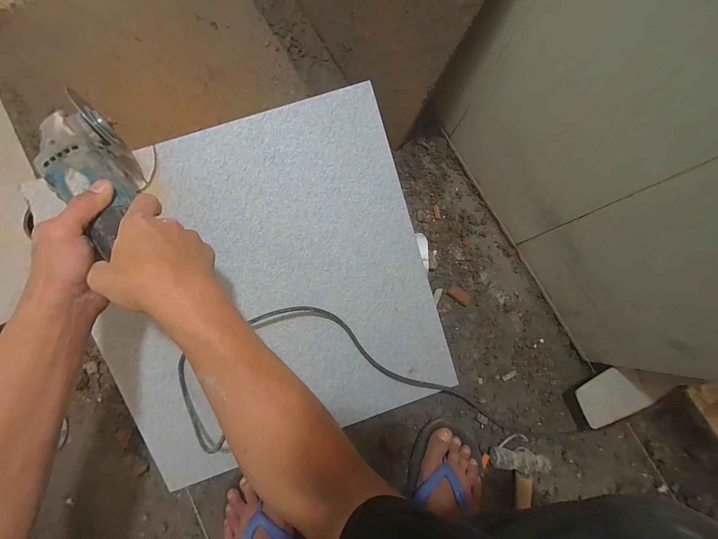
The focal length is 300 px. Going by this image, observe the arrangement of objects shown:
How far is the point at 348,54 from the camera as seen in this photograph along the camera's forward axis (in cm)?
59.1

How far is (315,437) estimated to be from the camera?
10.37 inches

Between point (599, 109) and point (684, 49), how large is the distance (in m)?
0.091

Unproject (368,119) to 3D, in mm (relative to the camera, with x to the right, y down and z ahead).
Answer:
(14, -218, 444)

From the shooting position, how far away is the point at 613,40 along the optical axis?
43.7 centimetres

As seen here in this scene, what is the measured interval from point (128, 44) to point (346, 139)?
500 mm

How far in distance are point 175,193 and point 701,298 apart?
639 millimetres

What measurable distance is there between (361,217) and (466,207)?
0.260 m

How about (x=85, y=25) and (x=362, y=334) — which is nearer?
(x=362, y=334)

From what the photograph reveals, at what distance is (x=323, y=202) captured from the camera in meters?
0.453

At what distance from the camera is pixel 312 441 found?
0.262 m

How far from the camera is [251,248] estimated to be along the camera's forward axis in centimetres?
45.0

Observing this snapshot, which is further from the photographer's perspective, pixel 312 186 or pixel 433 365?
pixel 433 365

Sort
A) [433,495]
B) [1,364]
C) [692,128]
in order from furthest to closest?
[433,495] → [692,128] → [1,364]

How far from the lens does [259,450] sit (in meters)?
0.258

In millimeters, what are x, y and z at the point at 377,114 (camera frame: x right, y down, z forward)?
(27, -227, 446)

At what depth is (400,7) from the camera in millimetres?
450

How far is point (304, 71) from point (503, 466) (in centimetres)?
81.3

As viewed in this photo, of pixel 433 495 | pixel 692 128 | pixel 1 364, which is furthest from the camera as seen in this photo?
pixel 433 495

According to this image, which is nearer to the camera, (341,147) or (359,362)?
(341,147)

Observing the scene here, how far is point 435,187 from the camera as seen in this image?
61.1 centimetres

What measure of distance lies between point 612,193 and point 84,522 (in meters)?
0.896

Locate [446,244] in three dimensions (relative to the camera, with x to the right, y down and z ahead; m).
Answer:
(0.169, -0.048, 0.590)
